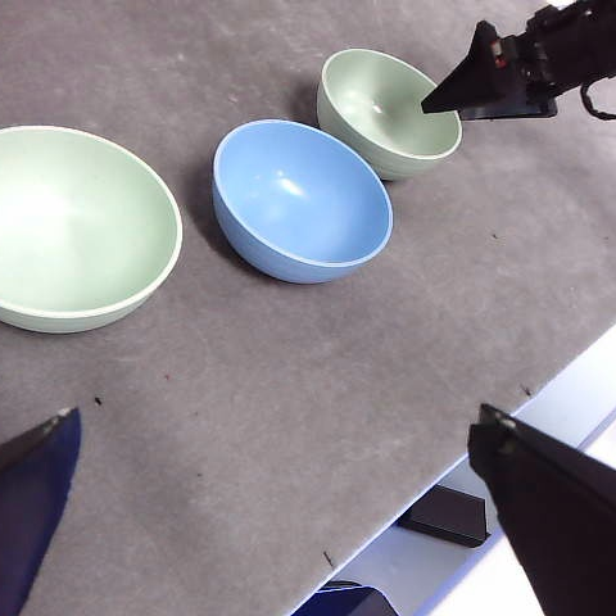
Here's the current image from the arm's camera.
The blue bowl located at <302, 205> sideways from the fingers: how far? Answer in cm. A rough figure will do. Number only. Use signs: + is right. +2
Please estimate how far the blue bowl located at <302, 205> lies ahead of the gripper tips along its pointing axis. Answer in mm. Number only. 359
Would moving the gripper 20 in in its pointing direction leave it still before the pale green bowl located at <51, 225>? no
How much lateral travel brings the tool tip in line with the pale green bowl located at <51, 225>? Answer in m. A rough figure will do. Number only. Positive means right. -0.15
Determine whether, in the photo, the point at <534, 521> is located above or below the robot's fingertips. below
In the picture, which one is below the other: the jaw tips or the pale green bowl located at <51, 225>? the jaw tips
